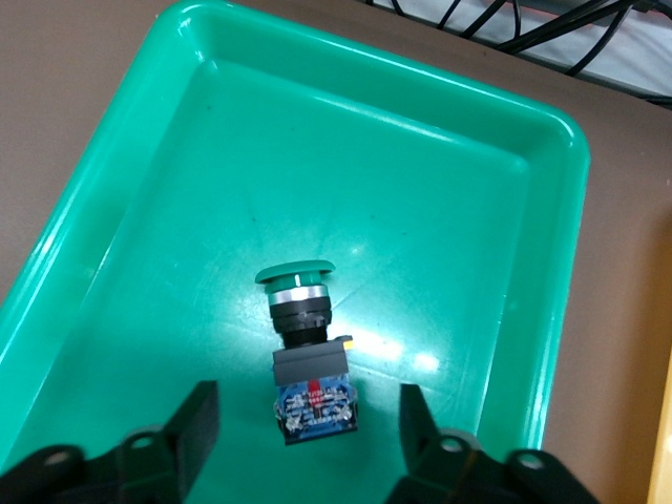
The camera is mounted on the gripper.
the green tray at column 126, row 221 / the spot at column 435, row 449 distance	7.5 inches
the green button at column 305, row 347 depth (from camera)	7.2 inches
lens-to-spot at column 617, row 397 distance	8.4 inches
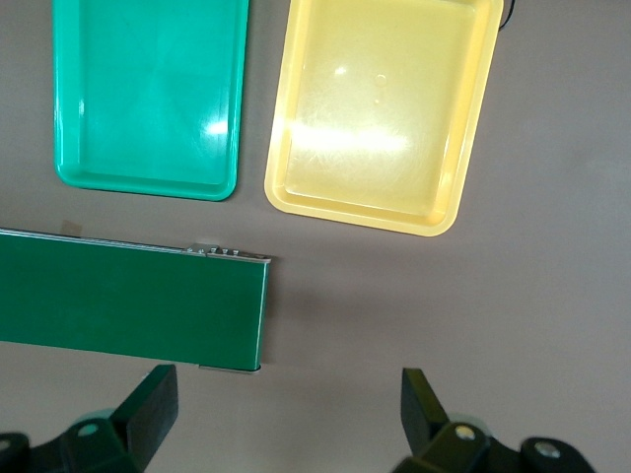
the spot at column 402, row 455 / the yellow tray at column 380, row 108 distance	21.1 inches
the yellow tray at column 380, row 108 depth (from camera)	20.6 inches
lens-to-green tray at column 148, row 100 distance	20.8 inches
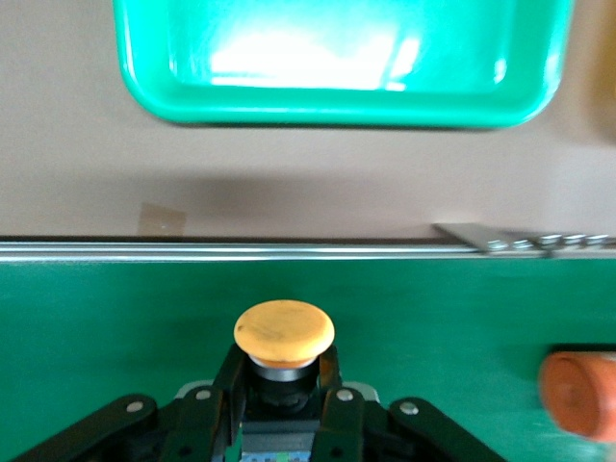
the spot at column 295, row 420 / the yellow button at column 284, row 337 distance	1.1 inches
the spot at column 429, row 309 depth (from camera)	7.9 inches
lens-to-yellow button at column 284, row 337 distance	5.3 inches
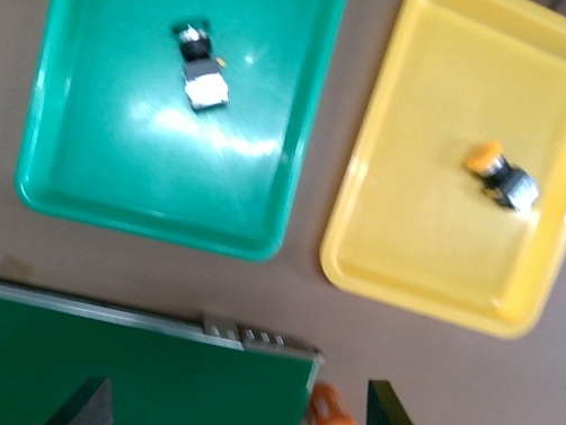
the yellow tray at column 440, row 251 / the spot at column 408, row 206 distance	2.6 inches
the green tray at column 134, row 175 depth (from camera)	16.8 inches
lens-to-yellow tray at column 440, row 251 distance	19.2 inches
